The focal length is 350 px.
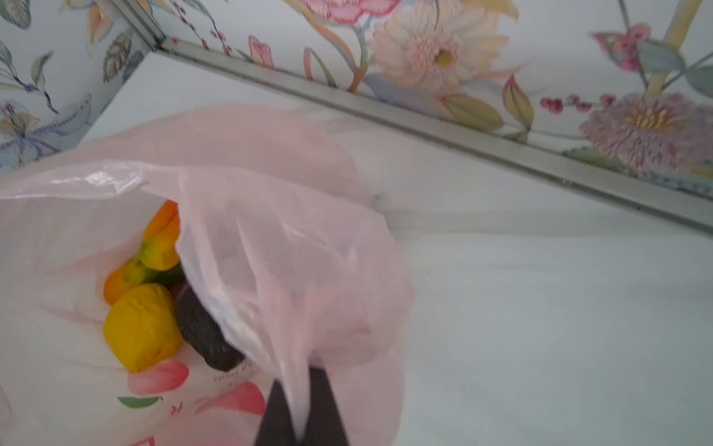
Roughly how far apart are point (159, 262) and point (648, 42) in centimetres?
42.9

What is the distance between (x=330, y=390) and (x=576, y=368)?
0.296m

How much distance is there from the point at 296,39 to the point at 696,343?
448 mm

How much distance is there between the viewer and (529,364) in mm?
321

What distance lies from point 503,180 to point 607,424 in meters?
0.188

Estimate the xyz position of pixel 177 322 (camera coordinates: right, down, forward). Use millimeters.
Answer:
(-182, 93, 344)

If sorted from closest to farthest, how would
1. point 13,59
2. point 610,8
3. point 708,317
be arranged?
1. point 610,8
2. point 708,317
3. point 13,59

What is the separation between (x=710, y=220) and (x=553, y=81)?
15.8 centimetres

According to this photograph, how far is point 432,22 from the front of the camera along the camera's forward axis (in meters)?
0.321

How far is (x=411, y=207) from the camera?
38.0cm

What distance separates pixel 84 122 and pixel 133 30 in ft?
0.606

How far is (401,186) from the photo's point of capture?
0.390 metres

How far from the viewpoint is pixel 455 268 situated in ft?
1.160

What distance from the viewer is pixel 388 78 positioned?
410 millimetres

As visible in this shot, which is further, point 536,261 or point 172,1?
point 172,1

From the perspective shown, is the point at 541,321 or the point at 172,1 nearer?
the point at 541,321

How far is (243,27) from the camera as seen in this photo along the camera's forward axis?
0.450 meters

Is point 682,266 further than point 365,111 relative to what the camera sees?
No

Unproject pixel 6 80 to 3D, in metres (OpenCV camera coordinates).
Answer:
(-0.529, -0.197, 0.431)

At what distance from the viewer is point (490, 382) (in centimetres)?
32.1

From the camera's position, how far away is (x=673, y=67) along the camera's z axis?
281 millimetres

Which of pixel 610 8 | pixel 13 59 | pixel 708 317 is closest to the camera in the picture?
pixel 610 8

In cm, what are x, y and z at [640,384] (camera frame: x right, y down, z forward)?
(19.9, 10.4, 30.7)
